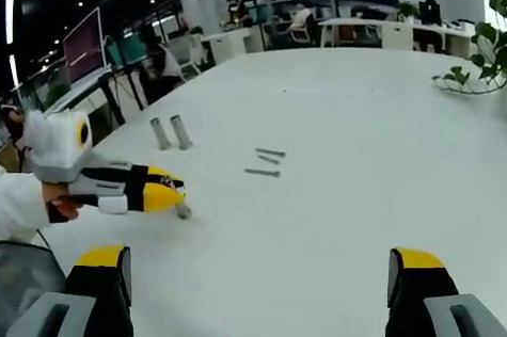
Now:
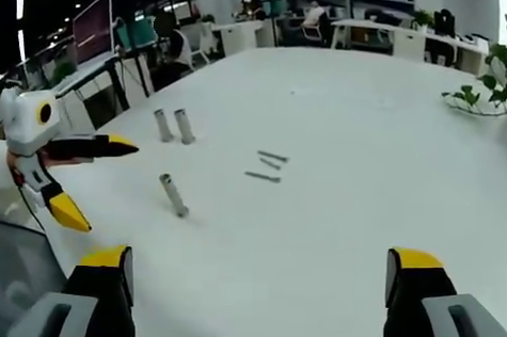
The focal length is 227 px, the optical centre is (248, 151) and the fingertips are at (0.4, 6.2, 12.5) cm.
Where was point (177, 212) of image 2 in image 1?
[179, 214]
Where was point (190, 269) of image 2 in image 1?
[194, 269]
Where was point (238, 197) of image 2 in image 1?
[239, 195]
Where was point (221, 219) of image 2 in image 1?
[223, 217]
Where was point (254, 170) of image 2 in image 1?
[253, 167]
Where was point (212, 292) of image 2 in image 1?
[218, 291]
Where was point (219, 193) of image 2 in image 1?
[220, 193]
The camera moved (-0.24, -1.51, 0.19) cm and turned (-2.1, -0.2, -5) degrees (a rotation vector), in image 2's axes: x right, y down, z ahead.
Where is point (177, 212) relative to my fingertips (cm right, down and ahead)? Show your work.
Same point in image 1: (179, 214)
Lens distortion: too large to triangulate
Depth ≈ 26.7 cm
Right of the camera ≈ -8.9 cm
Down from the camera ≈ 7.7 cm
Offset = (right, down, depth) − fingertips = (-8.9, 7.7, 26.7) − (0.4, 6.2, 12.5) = (-9.3, 1.5, 14.2) cm
Between the fingers? no
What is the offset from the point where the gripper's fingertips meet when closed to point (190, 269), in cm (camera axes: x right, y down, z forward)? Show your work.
Same point in image 1: (194, 269)
Lens distortion: too large to triangulate
Depth ≈ 20.7 cm
Right of the camera ≈ -6.1 cm
Down from the camera ≈ 12.3 cm
Offset = (right, down, depth) − fingertips = (-6.1, 12.3, 20.7) − (0.4, 6.2, 12.5) = (-6.5, 6.1, 8.2) cm
Between the fingers? no
